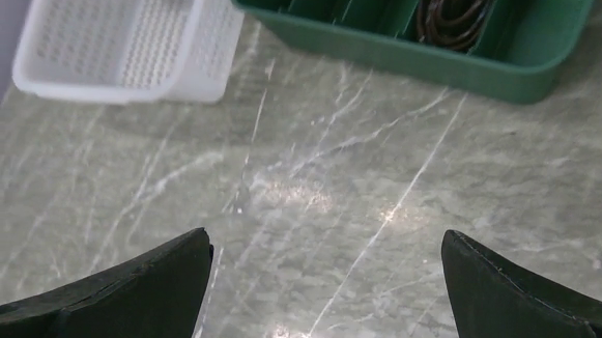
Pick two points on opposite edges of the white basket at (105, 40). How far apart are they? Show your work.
Physical span ≈ 25.5 cm
Edge pixels: (26, 23), (240, 23)
Span in pixels = 240 - 26 = 214 px
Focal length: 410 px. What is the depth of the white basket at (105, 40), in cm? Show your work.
Depth = focal length * physical span / span in pixels = 410 * 25.5 / 214 = 48.9 cm
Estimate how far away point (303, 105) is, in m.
0.43
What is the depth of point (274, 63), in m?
0.46
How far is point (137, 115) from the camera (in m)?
0.53
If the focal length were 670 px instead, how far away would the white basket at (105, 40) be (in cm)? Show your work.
Depth = focal length * physical span / span in pixels = 670 * 25.5 / 214 = 79.8 cm
